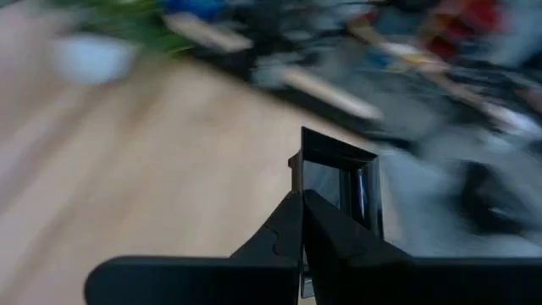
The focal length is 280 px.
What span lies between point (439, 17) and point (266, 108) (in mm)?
3596

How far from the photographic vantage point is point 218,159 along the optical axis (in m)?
0.378

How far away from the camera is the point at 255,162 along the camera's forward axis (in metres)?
0.410

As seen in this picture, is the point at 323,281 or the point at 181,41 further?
the point at 181,41

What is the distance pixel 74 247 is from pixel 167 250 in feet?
0.255

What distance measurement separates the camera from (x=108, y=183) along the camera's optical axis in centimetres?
28.6

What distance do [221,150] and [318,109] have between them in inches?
10.97

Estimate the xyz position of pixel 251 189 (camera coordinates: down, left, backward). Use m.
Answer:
(0.047, 0.028, -0.371)

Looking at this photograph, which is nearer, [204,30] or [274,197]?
[274,197]

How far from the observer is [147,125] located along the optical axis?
1.176 ft

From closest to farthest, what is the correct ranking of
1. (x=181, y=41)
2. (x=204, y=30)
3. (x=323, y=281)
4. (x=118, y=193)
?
1. (x=323, y=281)
2. (x=118, y=193)
3. (x=181, y=41)
4. (x=204, y=30)

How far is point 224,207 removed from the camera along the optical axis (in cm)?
33.4

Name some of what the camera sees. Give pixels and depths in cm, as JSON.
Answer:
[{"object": "small glossy black square plate", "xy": [340, 183], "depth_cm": 14.1}]

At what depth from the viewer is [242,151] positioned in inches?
16.21

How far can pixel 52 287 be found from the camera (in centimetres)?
21.3

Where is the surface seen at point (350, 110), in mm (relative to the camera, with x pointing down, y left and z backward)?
(-101, -180, -627)

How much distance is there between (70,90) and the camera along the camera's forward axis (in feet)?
1.104

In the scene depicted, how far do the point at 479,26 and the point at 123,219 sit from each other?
414.2 centimetres
